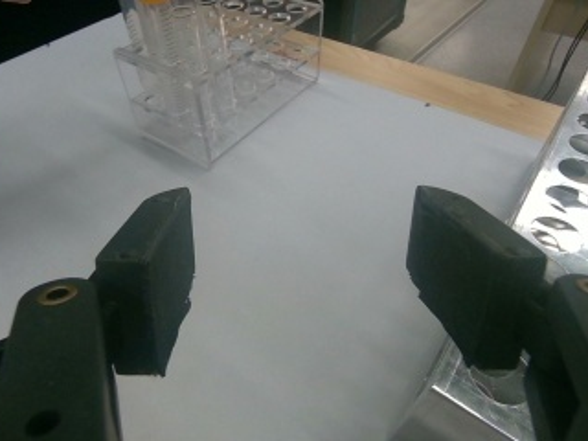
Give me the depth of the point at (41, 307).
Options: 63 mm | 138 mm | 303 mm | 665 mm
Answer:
63 mm
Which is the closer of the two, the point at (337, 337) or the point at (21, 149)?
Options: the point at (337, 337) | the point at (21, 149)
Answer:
the point at (337, 337)
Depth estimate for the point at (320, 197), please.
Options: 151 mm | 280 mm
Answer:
280 mm
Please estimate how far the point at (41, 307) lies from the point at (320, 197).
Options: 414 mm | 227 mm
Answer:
227 mm
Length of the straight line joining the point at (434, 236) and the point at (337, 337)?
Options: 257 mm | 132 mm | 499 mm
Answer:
132 mm
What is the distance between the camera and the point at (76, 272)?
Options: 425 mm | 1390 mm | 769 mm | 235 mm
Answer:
235 mm
